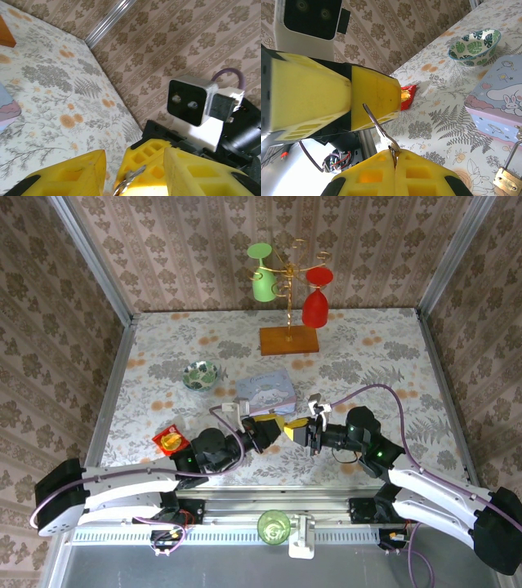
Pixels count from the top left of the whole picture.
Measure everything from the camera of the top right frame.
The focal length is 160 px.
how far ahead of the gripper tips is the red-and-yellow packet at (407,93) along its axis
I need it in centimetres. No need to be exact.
Around 37 centimetres to go.
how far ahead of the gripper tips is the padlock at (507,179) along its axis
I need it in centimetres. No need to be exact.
Around 7 centimetres to go.
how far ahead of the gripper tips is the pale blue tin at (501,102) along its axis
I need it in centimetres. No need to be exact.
Around 13 centimetres to go.
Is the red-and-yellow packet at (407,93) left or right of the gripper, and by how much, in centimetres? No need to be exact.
Probably 4 centimetres right.
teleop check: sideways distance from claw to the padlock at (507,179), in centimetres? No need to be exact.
Something like 15 centimetres right.
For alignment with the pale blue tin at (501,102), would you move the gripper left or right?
Right for the pale blue tin at (501,102).
